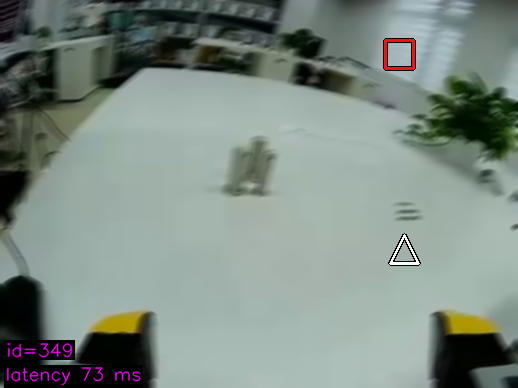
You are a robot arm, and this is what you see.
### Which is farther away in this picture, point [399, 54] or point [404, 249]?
point [399, 54]

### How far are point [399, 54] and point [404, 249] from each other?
388.5 centimeters

